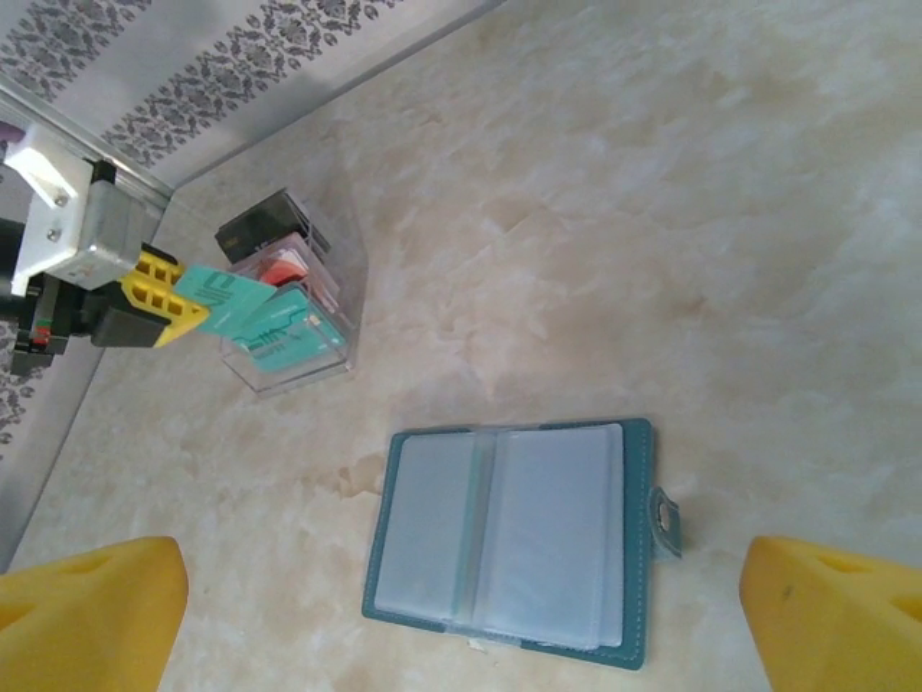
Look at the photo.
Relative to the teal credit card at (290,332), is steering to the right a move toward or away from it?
away from
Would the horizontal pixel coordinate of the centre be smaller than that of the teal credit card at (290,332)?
no
